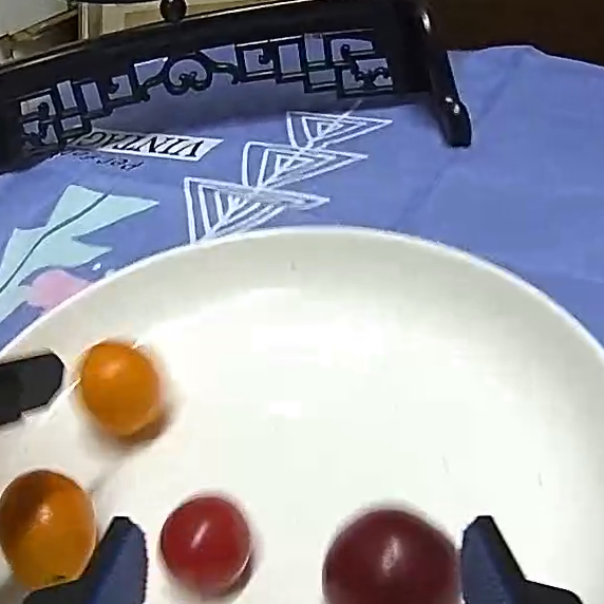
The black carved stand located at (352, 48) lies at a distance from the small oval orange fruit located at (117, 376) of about 335 millimeters.
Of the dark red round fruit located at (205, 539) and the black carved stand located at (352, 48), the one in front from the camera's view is the dark red round fruit.
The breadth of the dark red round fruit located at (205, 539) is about 29 millimeters.
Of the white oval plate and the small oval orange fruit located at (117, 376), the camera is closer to the small oval orange fruit.
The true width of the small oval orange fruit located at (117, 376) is 30 millimeters.
